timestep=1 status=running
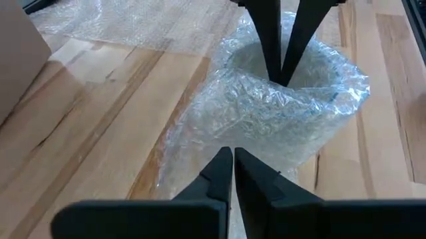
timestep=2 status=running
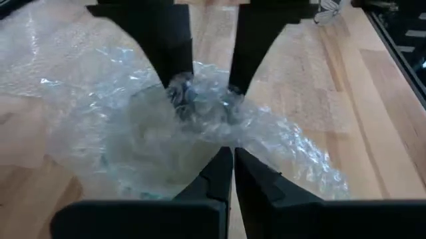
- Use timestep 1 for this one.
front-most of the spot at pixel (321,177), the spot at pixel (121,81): spot at pixel (321,177)
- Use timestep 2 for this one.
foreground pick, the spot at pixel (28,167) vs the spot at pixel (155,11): spot at pixel (155,11)
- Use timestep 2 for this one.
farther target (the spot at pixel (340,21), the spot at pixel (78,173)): spot at pixel (340,21)
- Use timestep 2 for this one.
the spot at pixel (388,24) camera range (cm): 53.0
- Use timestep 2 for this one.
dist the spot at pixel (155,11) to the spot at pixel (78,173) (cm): 20.0
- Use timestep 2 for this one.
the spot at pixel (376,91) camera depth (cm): 30.7
